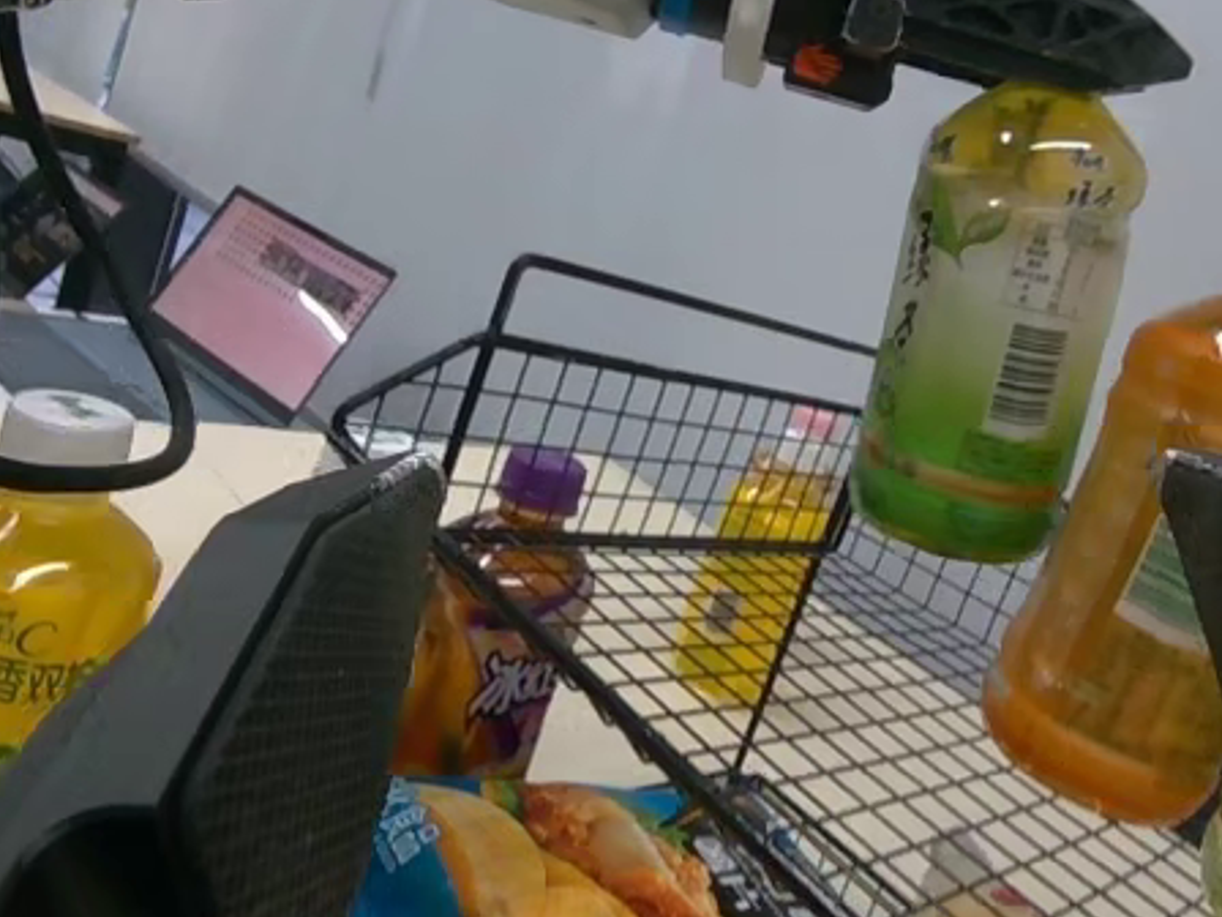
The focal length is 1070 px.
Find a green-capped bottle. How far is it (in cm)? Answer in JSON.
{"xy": [1032, 176], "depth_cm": 25.9}
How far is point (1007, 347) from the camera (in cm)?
26.6
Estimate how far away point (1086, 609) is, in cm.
24.2
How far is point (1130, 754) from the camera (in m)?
0.239
